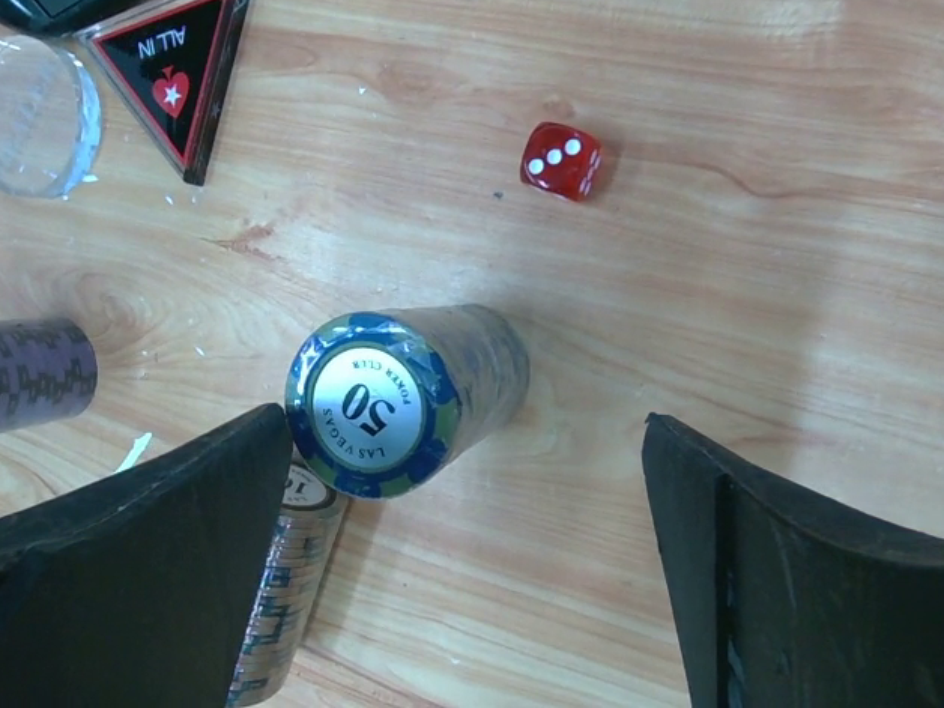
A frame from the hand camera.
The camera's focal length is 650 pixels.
Q1. I want to know the distance between the gripper fingertips and the red die at (559, 158). Answer in inches.
A1. approximately 2.9 inches

Q2. Must the jaws be moved left so they line up with the triangular button at (175, 69)? Reply YES or NO.
A2. YES

Q3. depth of the triangular button at (175, 69)
Answer in inches.
A3. approximately 8.4 inches

